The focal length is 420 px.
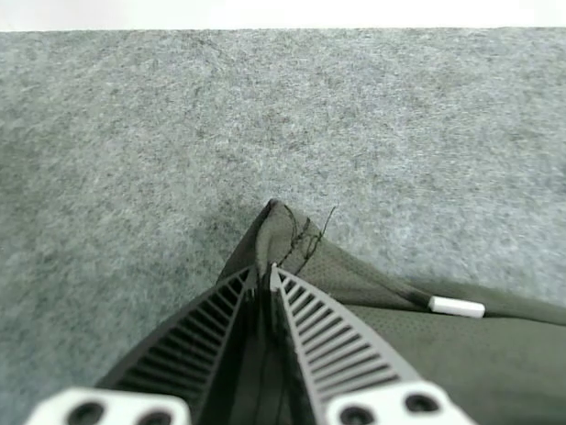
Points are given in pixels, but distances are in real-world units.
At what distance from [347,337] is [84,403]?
0.179ft

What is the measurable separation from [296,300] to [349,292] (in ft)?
0.135

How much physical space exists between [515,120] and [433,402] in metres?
0.161

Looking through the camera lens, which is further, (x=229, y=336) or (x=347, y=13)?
(x=347, y=13)

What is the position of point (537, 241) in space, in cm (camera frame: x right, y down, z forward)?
(10.4, 1.2, 17.4)

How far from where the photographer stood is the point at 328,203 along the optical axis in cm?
17.4

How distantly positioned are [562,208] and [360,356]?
13.9 cm

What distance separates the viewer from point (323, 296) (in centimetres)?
11.3

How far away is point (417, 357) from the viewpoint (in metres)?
0.147

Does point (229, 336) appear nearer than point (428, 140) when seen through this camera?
Yes

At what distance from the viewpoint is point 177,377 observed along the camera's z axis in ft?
0.284

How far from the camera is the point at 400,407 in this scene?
72 millimetres

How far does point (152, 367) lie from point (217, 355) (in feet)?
0.045

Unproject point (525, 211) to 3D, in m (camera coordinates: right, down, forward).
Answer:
(0.102, 0.000, 0.178)

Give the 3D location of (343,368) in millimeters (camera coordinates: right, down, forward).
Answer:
(12, 32, 86)

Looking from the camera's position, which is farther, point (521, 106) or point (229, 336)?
point (521, 106)

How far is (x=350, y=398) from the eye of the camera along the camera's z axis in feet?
0.239

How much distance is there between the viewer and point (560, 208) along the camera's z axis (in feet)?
0.585

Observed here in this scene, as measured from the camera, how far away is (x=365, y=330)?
0.097 m

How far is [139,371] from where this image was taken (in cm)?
8.5
